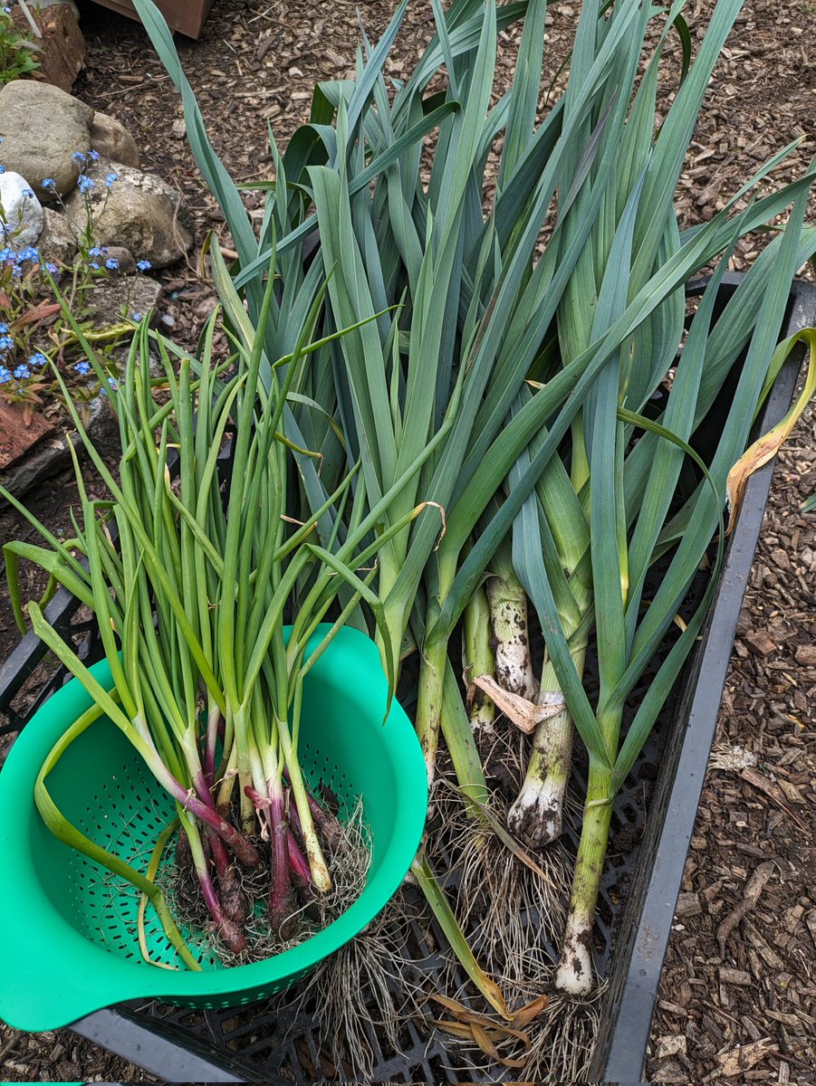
the point at (573, 491) or the gray rock near (135, 214) nearer to camera
1. the point at (573, 491)
2. the gray rock near (135, 214)
1.
the point at (410, 543) or the point at (53, 429) nearer to camera
1. the point at (53, 429)
2. the point at (410, 543)
2.
please estimate depth for the point at (532, 881)
1. 1013 millimetres
2. 596 millimetres
1.
Give me the direct distance from the point at (573, 491) to the gray rock near (135, 214).
1. 1754 millimetres
2. 839 millimetres
3. 1213 millimetres
4. 581 millimetres
2.
